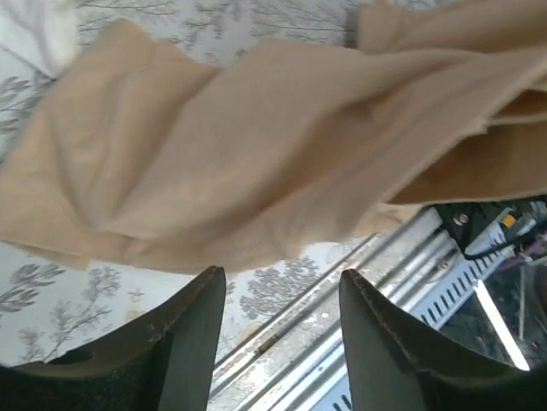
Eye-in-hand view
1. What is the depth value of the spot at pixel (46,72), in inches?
13.0
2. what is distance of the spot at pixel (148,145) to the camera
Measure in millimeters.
310
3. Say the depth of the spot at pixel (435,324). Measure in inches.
18.2
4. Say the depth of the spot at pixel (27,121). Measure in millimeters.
322
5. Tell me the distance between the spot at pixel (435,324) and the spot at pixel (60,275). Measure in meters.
0.367
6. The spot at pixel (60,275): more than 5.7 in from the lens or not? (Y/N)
Y
